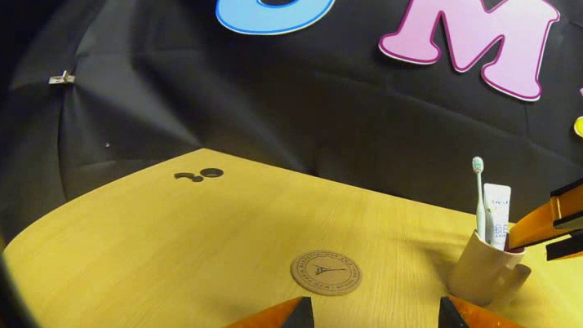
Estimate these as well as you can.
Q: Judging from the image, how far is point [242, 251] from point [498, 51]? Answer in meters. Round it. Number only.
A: 0.59
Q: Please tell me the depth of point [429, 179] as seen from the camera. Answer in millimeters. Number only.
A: 515
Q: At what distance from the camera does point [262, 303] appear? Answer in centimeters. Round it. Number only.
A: 23
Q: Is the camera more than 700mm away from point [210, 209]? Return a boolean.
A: false
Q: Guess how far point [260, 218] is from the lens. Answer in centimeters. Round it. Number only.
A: 40
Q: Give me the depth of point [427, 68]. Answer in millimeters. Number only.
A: 426
